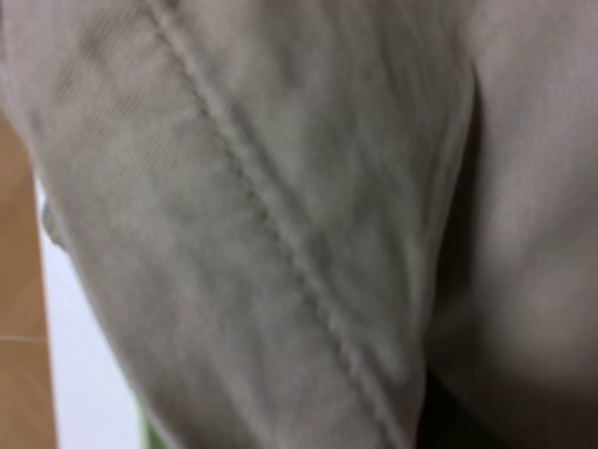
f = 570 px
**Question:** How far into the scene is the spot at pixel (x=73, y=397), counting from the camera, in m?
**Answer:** 0.204 m.

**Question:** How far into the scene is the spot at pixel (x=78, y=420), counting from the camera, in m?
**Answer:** 0.204 m.

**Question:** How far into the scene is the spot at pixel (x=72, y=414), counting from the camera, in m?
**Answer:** 0.205 m.

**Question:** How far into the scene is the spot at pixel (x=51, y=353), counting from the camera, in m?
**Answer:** 0.205 m.

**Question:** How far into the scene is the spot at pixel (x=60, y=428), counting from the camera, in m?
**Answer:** 0.206 m.

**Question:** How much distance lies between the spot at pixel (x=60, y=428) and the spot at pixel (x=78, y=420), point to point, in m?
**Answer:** 0.009 m.

